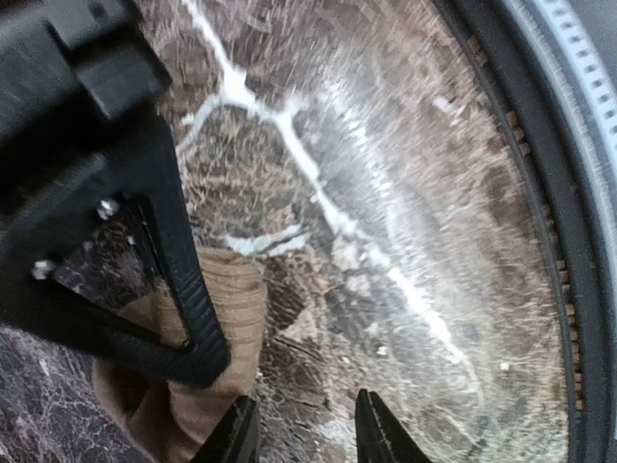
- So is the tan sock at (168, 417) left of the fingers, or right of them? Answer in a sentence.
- For alignment with the tan sock at (168, 417), the direction of travel is left.
